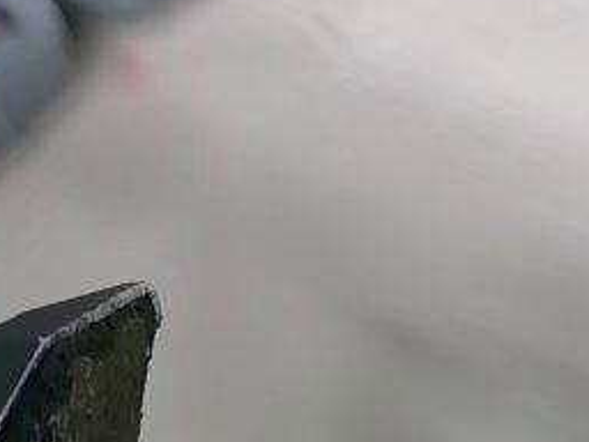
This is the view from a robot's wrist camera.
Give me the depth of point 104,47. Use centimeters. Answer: About 22.6cm
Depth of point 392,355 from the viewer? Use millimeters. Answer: About 150mm
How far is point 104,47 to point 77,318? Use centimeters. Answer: About 15.6cm
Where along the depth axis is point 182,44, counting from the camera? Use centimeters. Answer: About 22.0cm
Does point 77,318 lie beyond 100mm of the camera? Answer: No
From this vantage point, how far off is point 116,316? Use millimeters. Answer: About 91mm
